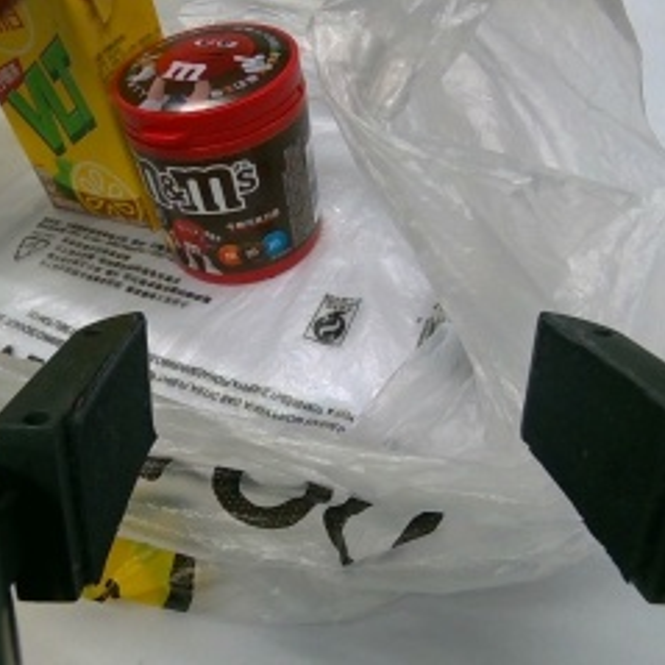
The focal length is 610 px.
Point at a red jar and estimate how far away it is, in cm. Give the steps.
Position in the image: (221, 151)
Edge pixels: (137, 170), (307, 139)
Apparent span = √((307 − 137)² + (170 − 139)²) = 173 px
Physical span ≈ 5.9 cm
Distance from the camera = focal length × physical span ÷ apparent span = 610 × 5.9 ÷ 173 = 20.8 cm
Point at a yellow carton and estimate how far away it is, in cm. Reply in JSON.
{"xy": [70, 93], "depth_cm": 22.5}
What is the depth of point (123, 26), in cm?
21.6
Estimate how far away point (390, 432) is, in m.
0.175
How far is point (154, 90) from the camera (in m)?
0.192
